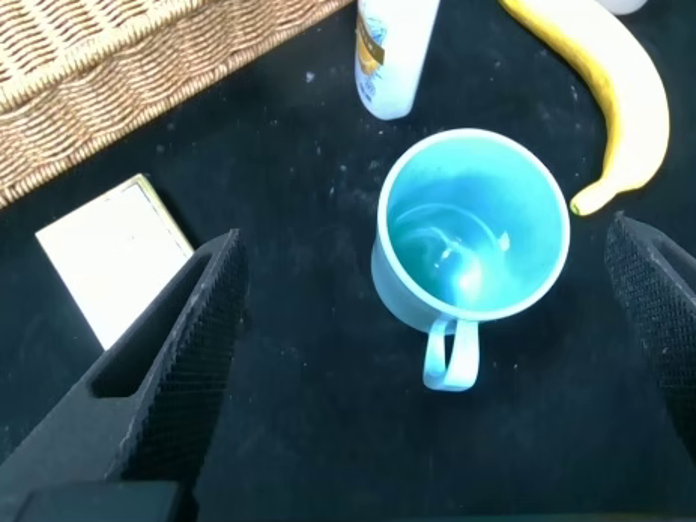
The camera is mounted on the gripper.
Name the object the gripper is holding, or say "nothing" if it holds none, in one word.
Nothing
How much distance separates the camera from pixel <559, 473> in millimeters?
246 mm.
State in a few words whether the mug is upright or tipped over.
Upright
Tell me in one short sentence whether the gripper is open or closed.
The gripper is open.
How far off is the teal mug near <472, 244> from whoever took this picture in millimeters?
260 mm.
